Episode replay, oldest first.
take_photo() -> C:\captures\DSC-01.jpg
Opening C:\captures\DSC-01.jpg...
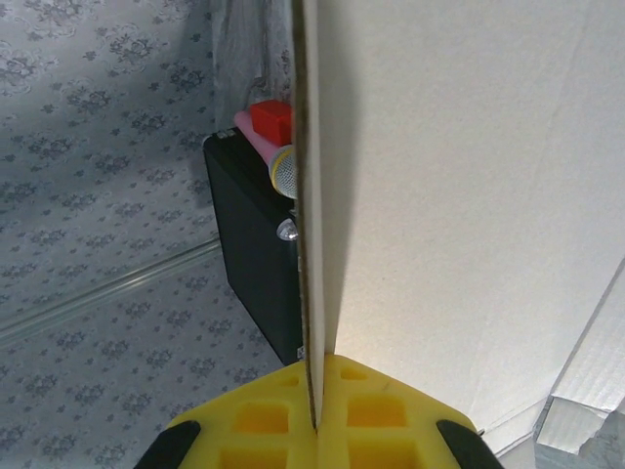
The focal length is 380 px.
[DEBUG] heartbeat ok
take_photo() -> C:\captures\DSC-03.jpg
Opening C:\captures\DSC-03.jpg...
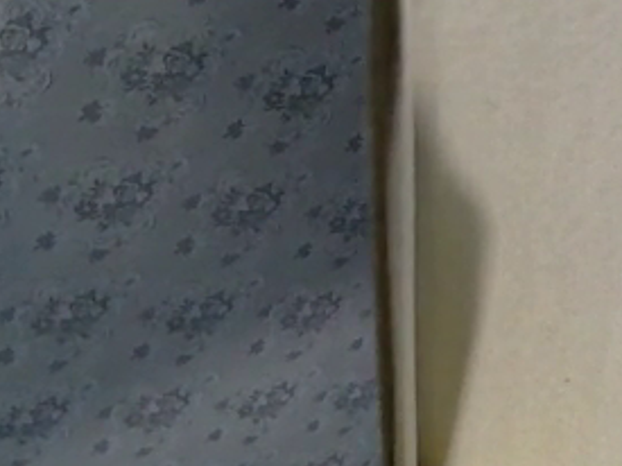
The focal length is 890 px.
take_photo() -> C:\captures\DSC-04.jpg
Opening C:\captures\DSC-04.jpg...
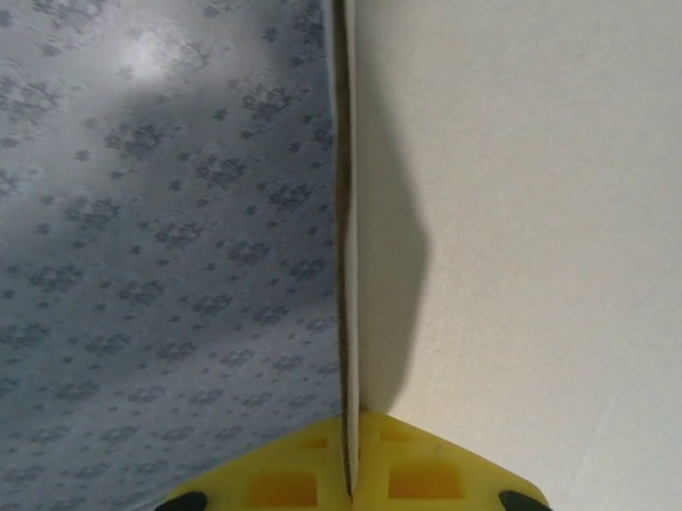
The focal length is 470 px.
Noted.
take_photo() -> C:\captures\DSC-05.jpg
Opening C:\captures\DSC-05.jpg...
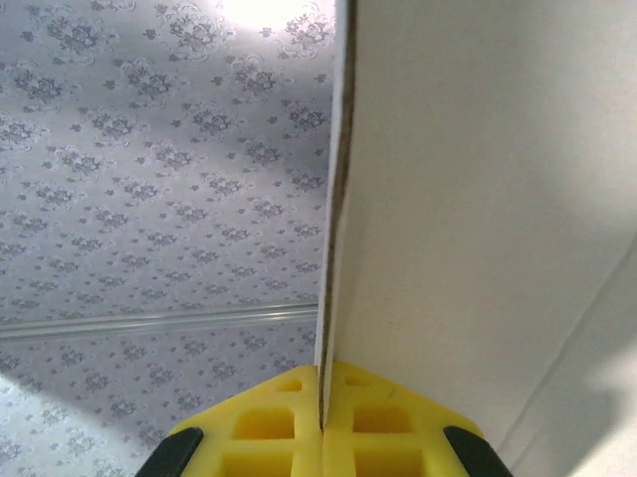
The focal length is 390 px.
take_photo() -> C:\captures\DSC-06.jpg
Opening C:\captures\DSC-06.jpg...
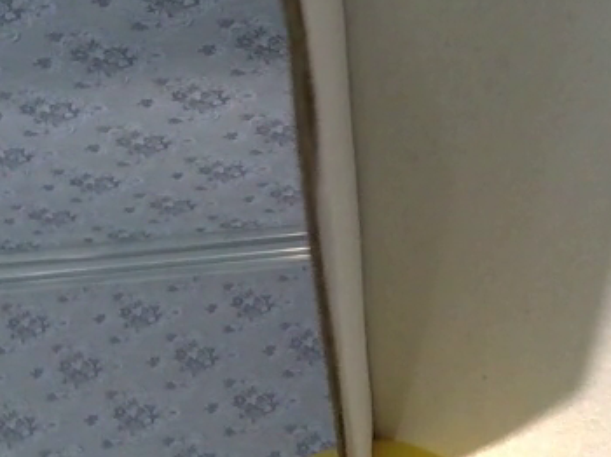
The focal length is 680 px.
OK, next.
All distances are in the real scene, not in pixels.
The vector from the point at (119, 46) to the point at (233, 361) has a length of 0.377 metres.
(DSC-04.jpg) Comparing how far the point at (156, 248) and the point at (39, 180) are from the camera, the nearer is the point at (39, 180).
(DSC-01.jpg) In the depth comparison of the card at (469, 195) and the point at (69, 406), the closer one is the card at (469, 195).
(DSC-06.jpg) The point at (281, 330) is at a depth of 0.785 metres.
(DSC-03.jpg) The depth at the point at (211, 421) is 0.687 metres.
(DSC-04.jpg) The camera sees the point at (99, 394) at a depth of 0.614 metres.
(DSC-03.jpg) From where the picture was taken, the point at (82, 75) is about 0.490 metres away.
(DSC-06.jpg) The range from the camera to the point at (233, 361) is 0.772 metres.
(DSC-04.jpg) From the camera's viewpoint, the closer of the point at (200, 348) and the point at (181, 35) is the point at (181, 35).
